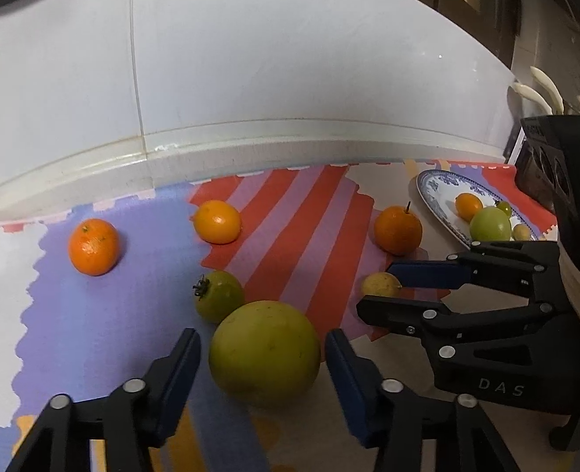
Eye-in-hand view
Q1. Is the big yellow-green citrus at <264, 353> in excess of 2.6 inches from the lens? (Y/N)
A1. Y

Q2. Identify whichever of the point at <258, 112> and the point at <437, 148> lies farther from the camera.
A2. The point at <437, 148>

Q3. How distant is the point at <258, 112> from the big yellow-green citrus at <264, 353>, in inches?
A3. 8.8 inches

Q4. What's the camera depth reading for the point at <364, 45>, in inches?
A4. 9.1 inches

Q5. At what distance from the camera does the point at <257, 247> appear, in inches?
A5. 7.7 inches

Q6. Give me the depth of the point at <162, 289>. Measure in inches.
A6. 6.2 inches

